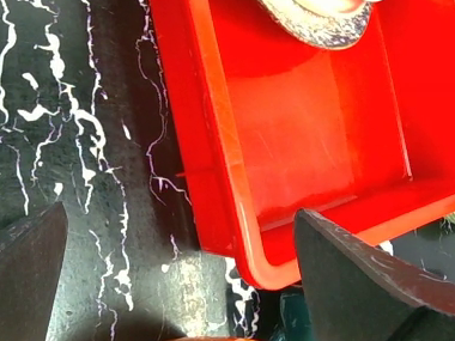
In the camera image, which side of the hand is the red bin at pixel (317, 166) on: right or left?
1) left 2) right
2)
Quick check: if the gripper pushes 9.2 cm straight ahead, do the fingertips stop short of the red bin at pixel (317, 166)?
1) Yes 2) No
1)
